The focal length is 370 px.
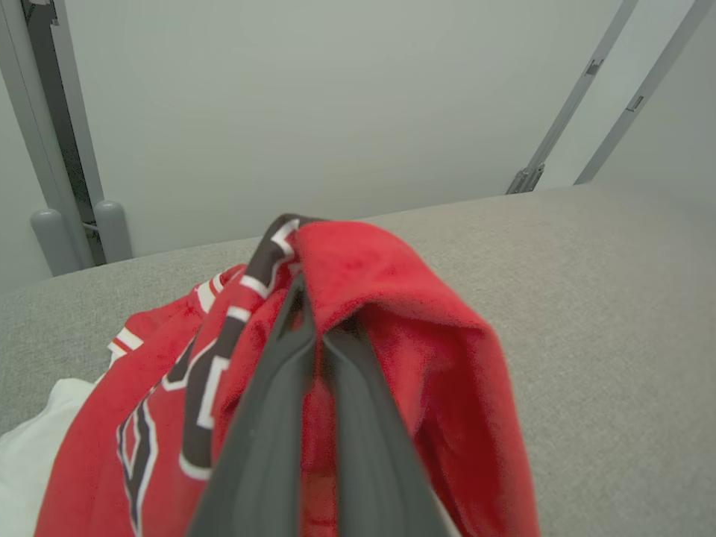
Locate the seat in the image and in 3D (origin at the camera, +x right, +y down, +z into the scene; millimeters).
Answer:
[629, 336], at (229, 58, 325)

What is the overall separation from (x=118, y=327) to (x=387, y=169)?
0.617 metres

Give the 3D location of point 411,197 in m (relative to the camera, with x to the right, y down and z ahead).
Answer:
(0.120, -0.166, 0.864)

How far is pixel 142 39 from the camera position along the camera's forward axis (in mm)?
379

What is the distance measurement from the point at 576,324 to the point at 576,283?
6.7cm

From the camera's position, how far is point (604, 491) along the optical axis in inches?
8.52

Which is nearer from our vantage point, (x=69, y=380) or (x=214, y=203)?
(x=69, y=380)

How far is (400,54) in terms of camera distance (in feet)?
1.898

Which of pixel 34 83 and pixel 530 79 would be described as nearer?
pixel 34 83

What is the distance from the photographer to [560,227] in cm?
48.0

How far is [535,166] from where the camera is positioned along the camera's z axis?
1064mm

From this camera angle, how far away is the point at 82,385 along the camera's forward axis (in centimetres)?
18.5

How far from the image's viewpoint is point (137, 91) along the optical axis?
0.411 m

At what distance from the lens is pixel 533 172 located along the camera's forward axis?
108.2cm

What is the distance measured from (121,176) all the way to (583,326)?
56.7 cm

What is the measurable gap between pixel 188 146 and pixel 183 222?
0.136m

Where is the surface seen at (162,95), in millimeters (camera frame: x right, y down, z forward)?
(-247, -219, 429)
